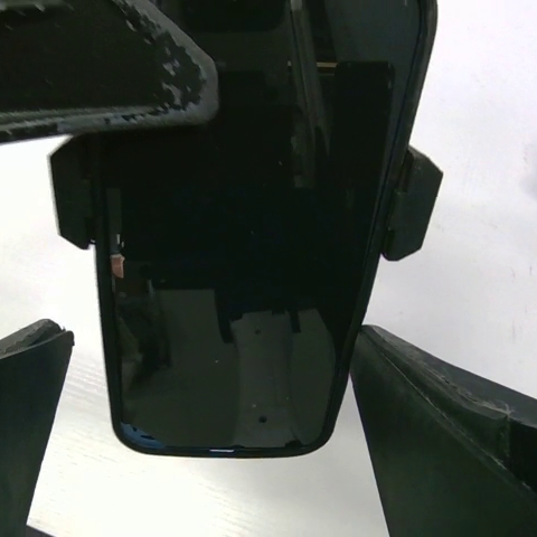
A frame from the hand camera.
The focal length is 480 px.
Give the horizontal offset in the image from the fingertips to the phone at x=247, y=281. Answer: 11 millimetres to the right.
